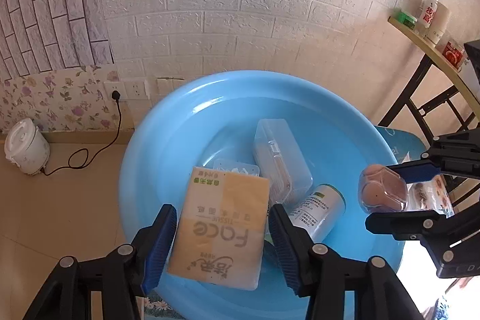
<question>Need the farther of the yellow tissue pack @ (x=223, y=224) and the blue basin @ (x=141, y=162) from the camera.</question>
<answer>The blue basin</answer>
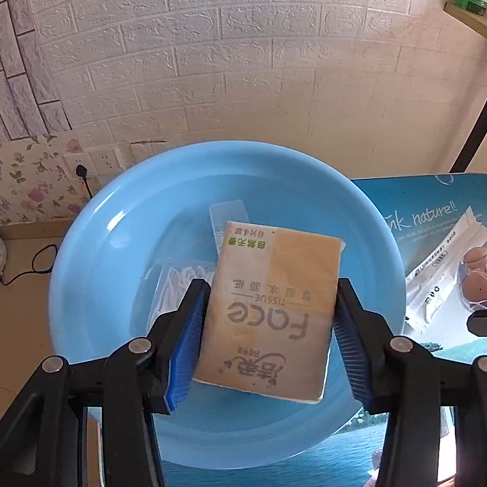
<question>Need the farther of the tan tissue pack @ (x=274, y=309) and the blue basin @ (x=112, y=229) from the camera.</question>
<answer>The blue basin</answer>
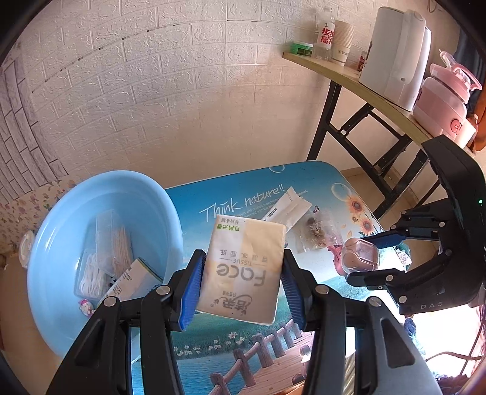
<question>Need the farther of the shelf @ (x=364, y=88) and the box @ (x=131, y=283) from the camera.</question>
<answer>The shelf</answer>
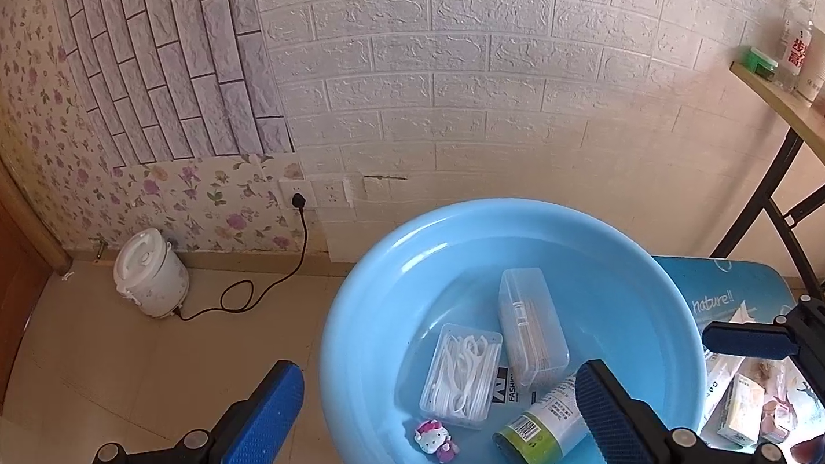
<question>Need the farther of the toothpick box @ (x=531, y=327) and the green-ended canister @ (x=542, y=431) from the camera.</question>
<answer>The toothpick box</answer>
